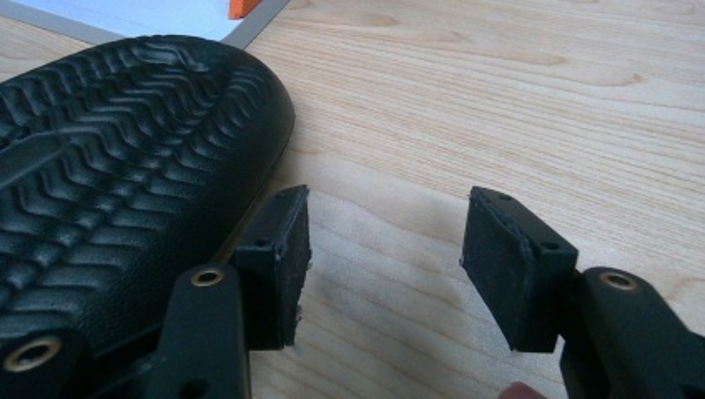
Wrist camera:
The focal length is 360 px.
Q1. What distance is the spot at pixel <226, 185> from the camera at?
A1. ~10.0 cm

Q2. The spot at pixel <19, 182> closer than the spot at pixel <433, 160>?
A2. yes

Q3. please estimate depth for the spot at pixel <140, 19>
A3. ~17.6 cm

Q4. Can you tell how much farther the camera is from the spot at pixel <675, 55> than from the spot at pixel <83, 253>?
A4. ~8.7 cm

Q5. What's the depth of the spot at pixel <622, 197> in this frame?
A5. ~13.2 cm

